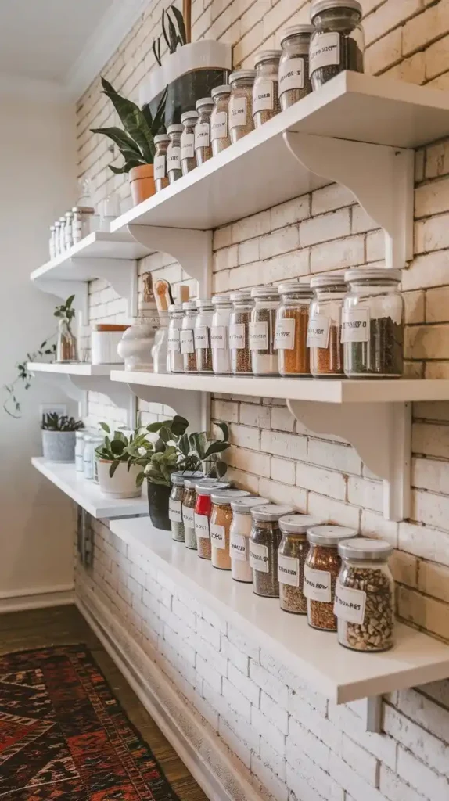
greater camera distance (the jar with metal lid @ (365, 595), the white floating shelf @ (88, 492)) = white floating shelf
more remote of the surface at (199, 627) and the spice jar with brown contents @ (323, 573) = surface at (199, 627)
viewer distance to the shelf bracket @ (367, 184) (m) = 1.100
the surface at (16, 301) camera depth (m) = 2.524
